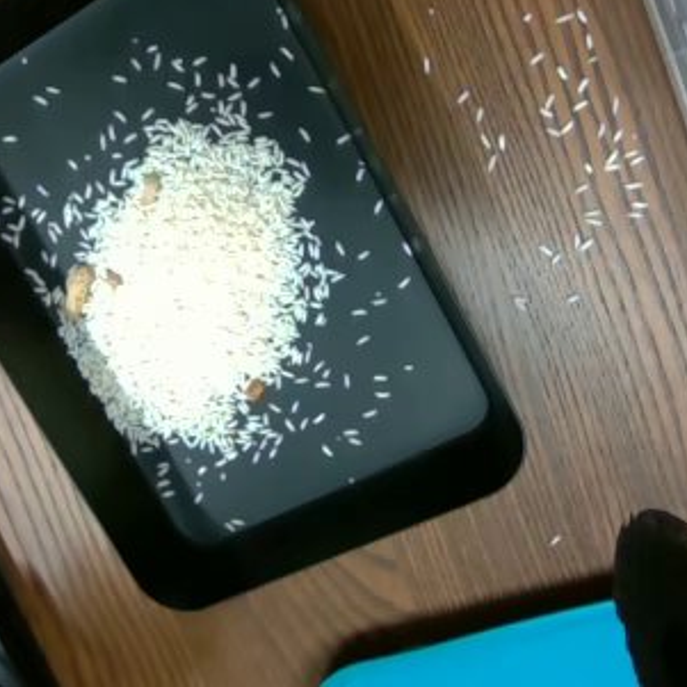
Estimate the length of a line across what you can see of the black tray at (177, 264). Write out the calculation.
Real size ≈ 19.3 cm
Edge pixels: (1, 359), (378, 158)
Apparent size = √((378 − 1)² + (359 − 158)²) = 427 px
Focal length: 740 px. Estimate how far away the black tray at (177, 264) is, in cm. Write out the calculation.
Depth = focal length × real size / apparent size = 740 × 19.3 / 427 = 33.4 cm
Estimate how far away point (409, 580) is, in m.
0.361
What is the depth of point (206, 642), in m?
0.390
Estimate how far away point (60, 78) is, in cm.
33.3
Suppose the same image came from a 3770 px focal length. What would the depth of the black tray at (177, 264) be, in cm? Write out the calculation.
Depth = focal length × real size / apparent size = 3770 × 19.3 / 427 = 170.4 cm
